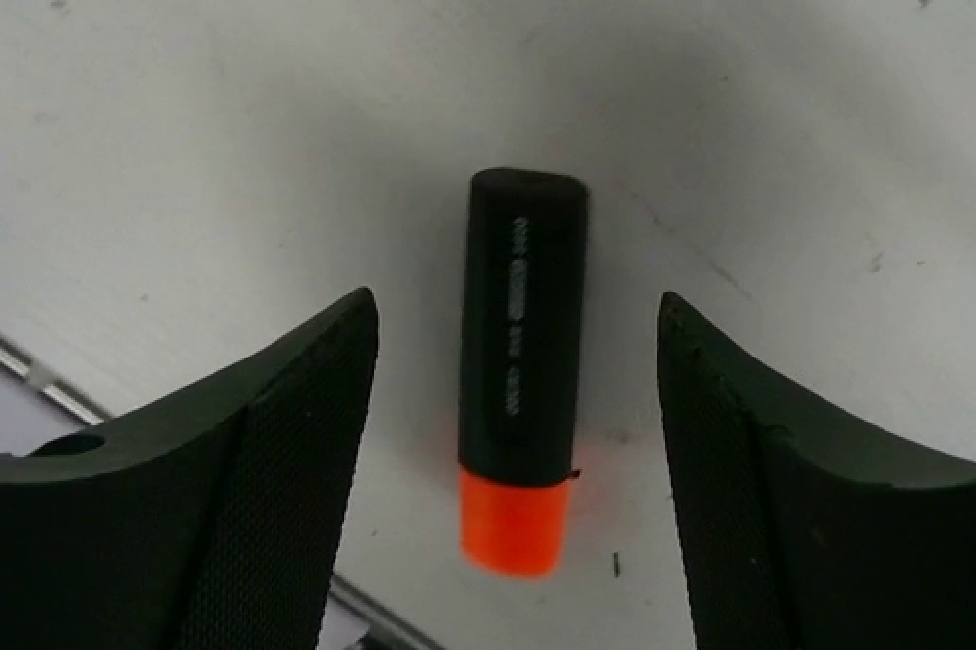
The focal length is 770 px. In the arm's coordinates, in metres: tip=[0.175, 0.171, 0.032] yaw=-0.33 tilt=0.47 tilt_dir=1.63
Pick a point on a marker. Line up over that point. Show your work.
Marker: at (524, 274)
Spot straight below the gripper: (522, 293)
Offset right in the picture ≈ 0.001 m
Offset up in the picture ≈ 0.004 m
Picture right, in the arm's axes = (cos(yaw), sin(yaw)) = (cos(-0.33), sin(-0.33)) = (0.946, -0.324)
Picture up, in the arm's axes = (-sin(yaw), cos(yaw)) = (0.324, 0.946)
Move = offset right × picture right + offset up × picture up = 0.001 × (0.946, -0.324) + 0.004 × (0.324, 0.946) = (0.002, 0.003) m
New position = tip + move = (0.175, 0.171) + (0.002, 0.003) = (0.177, 0.174) m
Distance to move = √(0.002² + 0.003²) = 0.004 m
Already lined up (within 0.02 m)? 0.004 < 0.02, so yes
